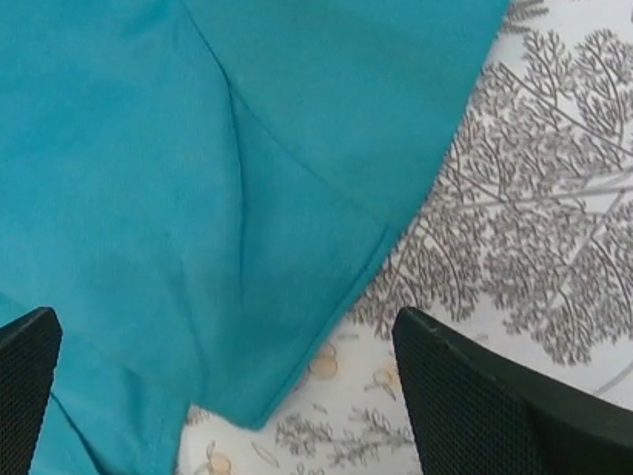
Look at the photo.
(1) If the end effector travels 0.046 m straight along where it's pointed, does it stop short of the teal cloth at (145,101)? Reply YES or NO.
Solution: YES.
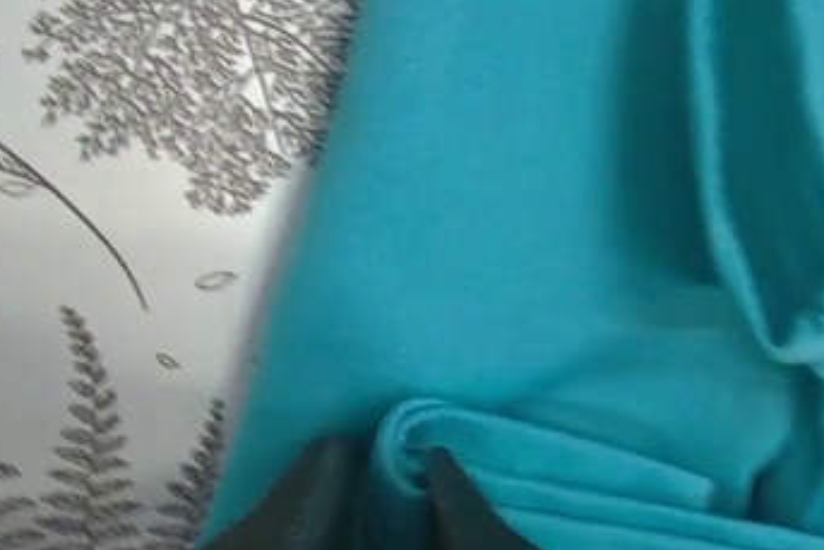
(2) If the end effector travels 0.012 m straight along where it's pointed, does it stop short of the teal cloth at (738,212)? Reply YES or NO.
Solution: YES.
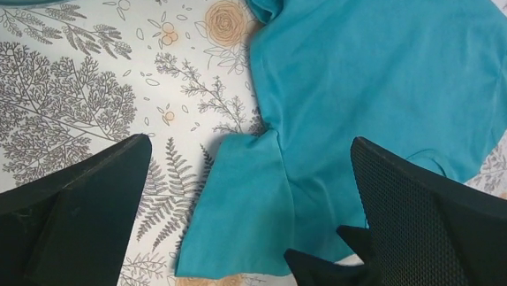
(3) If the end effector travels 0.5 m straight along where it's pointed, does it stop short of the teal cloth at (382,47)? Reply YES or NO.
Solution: NO.
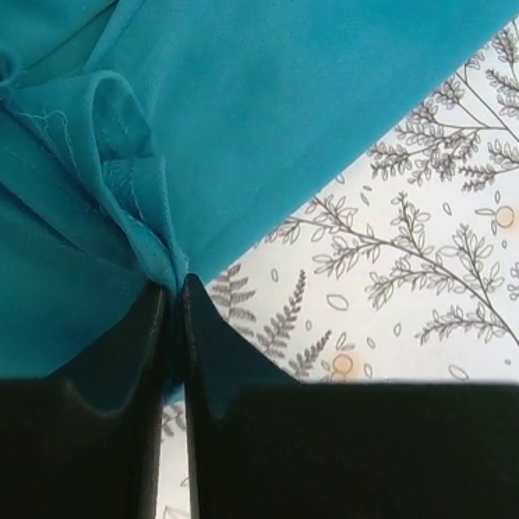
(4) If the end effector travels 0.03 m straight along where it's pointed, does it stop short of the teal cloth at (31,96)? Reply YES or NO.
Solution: YES.
